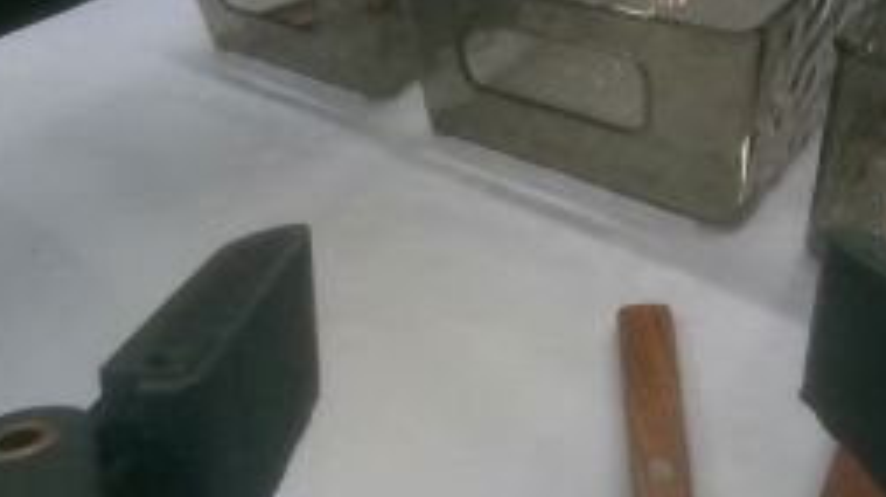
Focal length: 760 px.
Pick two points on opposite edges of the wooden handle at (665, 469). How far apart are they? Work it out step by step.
True size ≈ 1.4 cm
Edges: (631, 473), (687, 468)
Size in pixels = √((687 - 631)² + (473 - 468)²) = 56 px
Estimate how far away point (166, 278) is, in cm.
29.2
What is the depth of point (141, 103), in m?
0.41
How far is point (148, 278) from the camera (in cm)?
29.3
